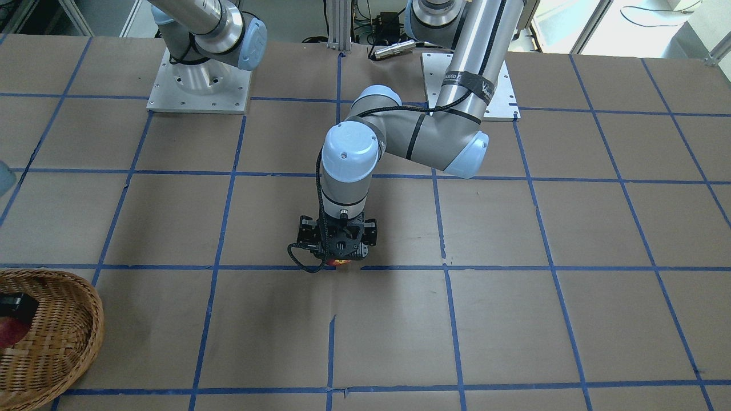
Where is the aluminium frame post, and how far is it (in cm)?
(338, 11), 109.0 cm
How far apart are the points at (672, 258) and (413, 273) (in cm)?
59.5
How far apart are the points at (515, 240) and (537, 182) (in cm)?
18.2
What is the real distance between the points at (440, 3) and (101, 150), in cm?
87.6
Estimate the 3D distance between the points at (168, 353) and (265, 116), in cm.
60.9
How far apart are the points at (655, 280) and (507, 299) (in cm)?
34.0
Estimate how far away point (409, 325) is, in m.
0.800
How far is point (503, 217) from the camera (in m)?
0.936
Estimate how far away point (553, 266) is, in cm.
87.5
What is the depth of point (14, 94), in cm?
104.4
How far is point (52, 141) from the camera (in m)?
0.987
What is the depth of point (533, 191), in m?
0.977
